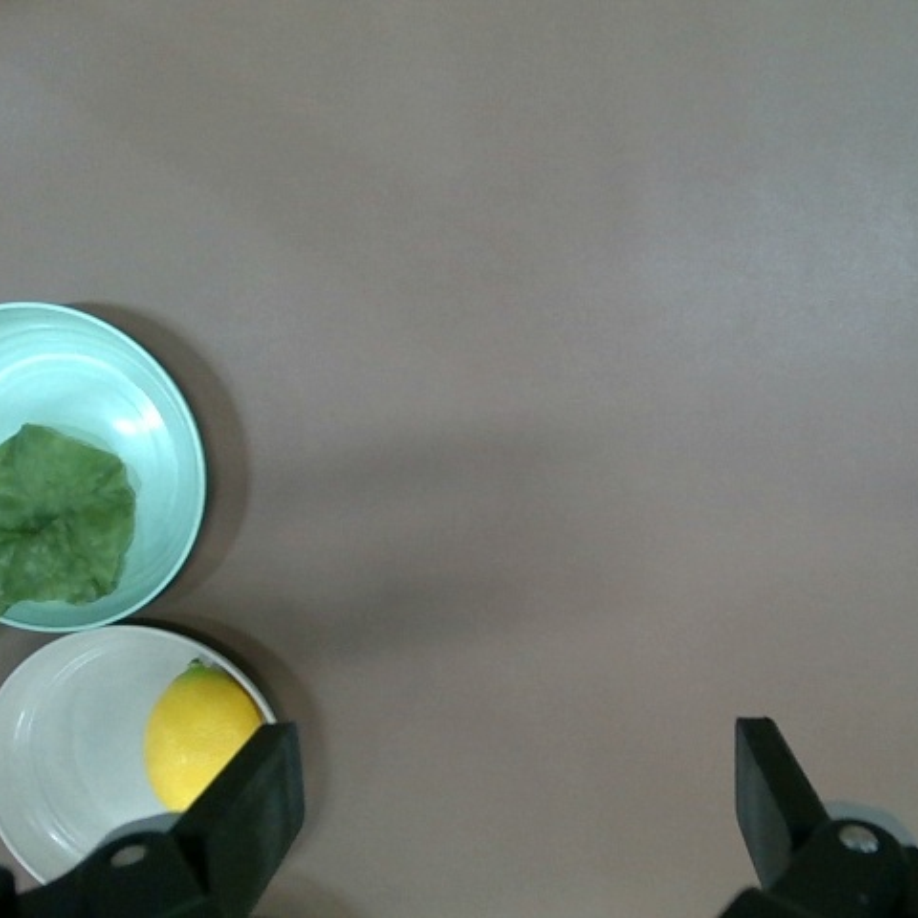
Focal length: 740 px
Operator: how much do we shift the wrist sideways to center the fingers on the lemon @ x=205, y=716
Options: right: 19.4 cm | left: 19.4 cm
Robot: left: 19.4 cm
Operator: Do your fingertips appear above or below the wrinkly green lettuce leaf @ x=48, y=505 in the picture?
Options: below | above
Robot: below
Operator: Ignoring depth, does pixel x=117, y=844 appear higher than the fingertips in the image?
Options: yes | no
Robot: no
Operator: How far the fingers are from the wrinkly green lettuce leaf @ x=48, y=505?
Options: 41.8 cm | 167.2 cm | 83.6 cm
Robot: 41.8 cm
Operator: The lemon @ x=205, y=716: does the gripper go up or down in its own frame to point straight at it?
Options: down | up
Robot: down
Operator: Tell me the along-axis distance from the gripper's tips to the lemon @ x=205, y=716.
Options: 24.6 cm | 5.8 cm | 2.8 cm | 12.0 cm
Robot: 24.6 cm
